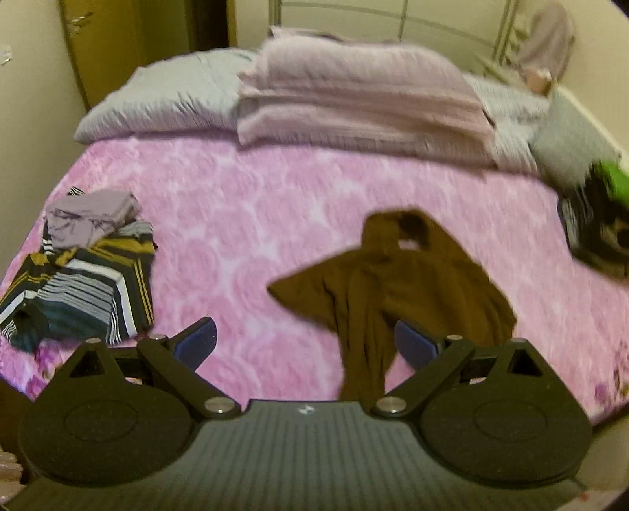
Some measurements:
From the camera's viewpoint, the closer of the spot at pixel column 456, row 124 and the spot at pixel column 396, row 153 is the spot at pixel column 456, row 124.
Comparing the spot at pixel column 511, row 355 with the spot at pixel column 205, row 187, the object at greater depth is the spot at pixel column 205, row 187.
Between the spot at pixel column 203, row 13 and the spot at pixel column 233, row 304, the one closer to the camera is the spot at pixel column 233, row 304.
